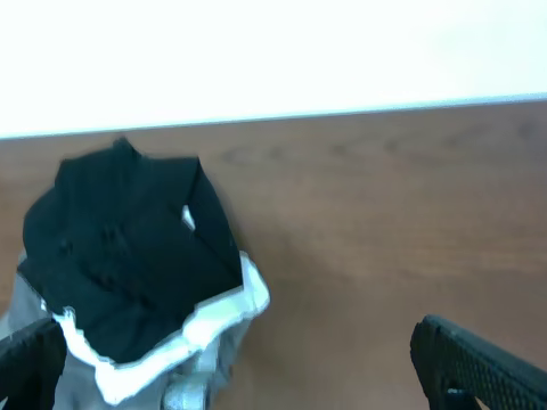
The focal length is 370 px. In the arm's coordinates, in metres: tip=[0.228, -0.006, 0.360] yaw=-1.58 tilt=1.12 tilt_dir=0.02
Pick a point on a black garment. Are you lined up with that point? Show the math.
Black garment: pixel (119, 263)
Where the gripper would land if it went straight down: below the picture
Offset right in the picture ≈ -0.118 m
Offset up in the picture ≈ 0.132 m
Picture right, in the arm's axes = (cos(yaw), sin(yaw)) = (cos(-1.58), sin(-1.58)) = (-0.009, -1.000)
Picture up, in the arm's axes = (-sin(yaw), cos(yaw)) = (1.000, -0.009)
Move = offset right × picture right + offset up × picture up = -0.118 × (-0.009, -1.000) + 0.132 × (1.000, -0.009) = (0.133, 0.117) m
New position = tip + move = (0.228, -0.006) + (0.133, 0.117) = (0.361, 0.111) m
Length of the move = √(0.133² + 0.117²) = 0.177 m
Lined up (within 0.02 m)? 0.177 ≥ 0.02, so no
